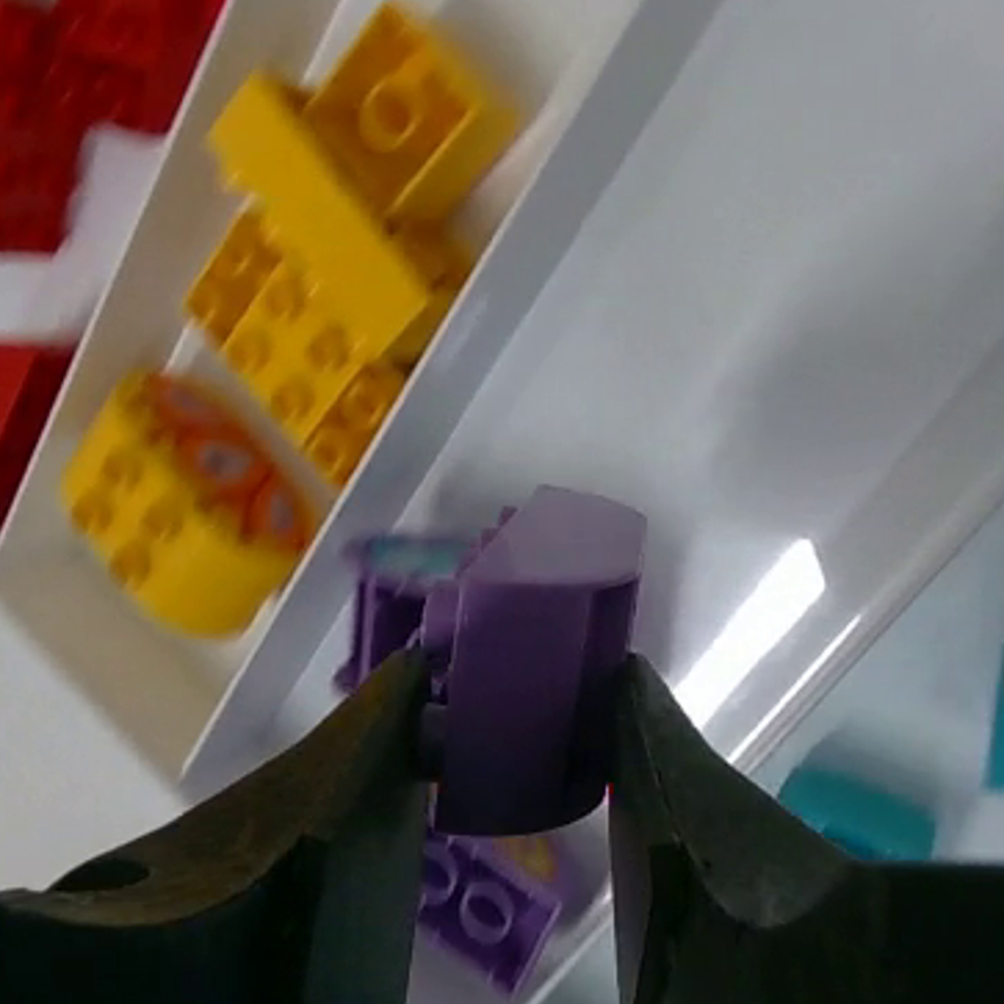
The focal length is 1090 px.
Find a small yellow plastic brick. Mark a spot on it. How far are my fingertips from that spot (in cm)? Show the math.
Where the fingertips would meet: at (518, 682), depth: about 14.9 cm
Small yellow plastic brick: at (410, 120), depth: about 22.2 cm
Forward = object depth - fingertip depth = 22.2 - 14.9 = 7.3 cm
Right of the fingertips: about -2.5 cm
Down from the fingertips: about -10.6 cm
Total distance = sqrt(forward^2 + right^2 + down^2) = sqrt(7.3^2 + (-2.5)^2 + (-10.6)^2) = 13.1 cm
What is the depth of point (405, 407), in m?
0.23
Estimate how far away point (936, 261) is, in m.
0.20
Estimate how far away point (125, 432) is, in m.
0.25
